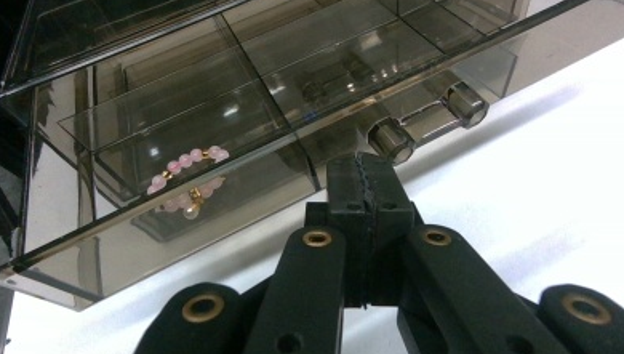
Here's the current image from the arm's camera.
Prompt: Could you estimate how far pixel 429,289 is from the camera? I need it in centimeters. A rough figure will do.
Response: 6 centimeters

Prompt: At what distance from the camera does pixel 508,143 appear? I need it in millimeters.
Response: 186 millimeters

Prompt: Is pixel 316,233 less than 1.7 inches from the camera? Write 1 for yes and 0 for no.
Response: 0

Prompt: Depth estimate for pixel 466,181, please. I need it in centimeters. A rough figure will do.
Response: 18 centimeters

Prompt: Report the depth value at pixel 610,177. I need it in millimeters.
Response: 163 millimeters

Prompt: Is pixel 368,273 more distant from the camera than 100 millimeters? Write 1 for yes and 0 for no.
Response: 0

